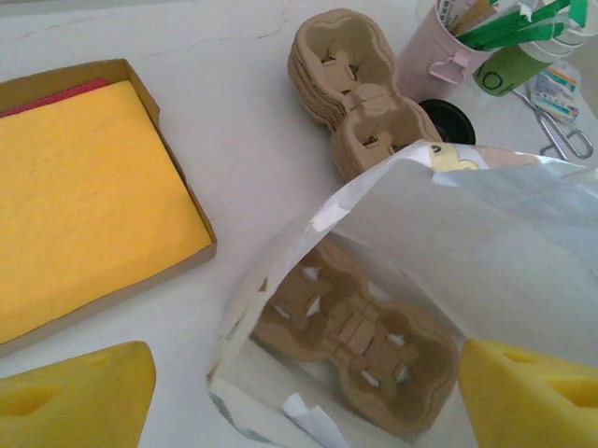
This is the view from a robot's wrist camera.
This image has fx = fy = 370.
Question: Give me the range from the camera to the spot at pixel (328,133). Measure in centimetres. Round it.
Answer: 45 cm

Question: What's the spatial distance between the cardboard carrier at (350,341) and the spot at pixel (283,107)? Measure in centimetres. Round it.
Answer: 28 cm

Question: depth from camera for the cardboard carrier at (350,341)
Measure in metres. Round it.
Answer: 0.34 m

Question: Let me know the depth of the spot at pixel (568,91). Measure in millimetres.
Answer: 592 mm

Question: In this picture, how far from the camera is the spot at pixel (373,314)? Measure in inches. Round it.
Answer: 14 in

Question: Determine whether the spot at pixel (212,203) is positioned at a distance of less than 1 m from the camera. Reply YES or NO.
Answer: YES

